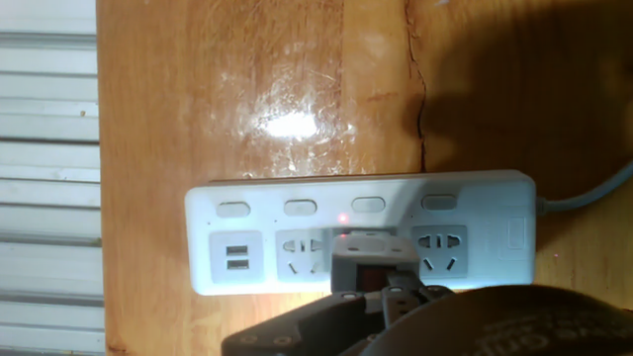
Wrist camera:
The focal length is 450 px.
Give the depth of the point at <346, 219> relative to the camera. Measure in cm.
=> 27.8 cm
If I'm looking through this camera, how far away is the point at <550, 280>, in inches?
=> 12.1 in
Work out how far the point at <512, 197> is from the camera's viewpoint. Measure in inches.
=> 10.6 in
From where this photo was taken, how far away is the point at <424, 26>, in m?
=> 0.292 m
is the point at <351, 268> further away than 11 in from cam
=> No
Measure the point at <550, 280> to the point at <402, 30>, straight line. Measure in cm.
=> 19.6 cm
